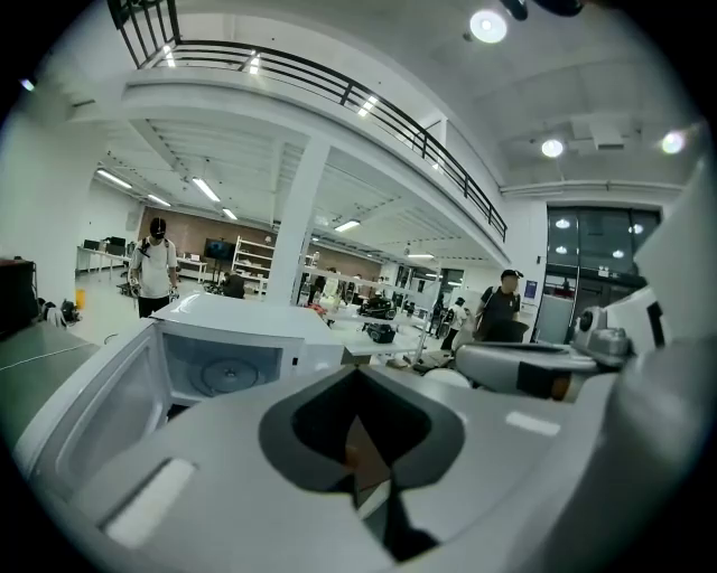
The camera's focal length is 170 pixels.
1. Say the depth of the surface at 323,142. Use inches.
around 48.4 in
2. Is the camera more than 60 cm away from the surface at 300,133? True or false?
true
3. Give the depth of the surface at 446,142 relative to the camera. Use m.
around 2.410 m
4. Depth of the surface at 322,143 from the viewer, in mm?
around 1227 mm
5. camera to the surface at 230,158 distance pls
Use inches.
around 74.0 in
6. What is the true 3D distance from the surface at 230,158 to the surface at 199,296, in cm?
around 288.2 cm
